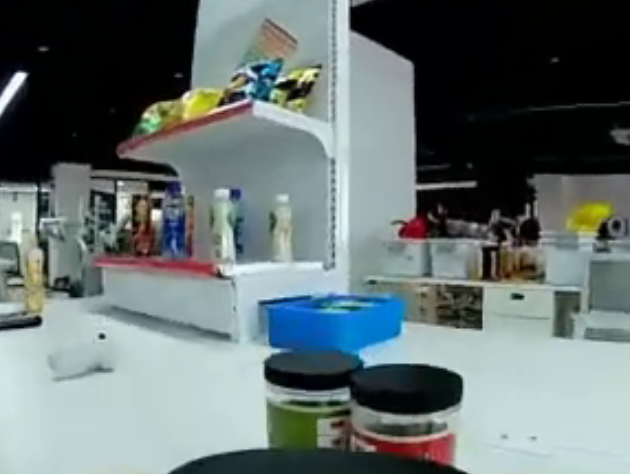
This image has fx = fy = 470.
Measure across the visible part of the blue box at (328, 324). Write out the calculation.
True size ≈ 30.7 cm
Edges: (267, 324), (402, 324)
Apparent size = 402 − 267 = 135 px
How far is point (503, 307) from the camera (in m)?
2.352
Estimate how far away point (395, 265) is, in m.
2.921
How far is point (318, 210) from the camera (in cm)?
125.8
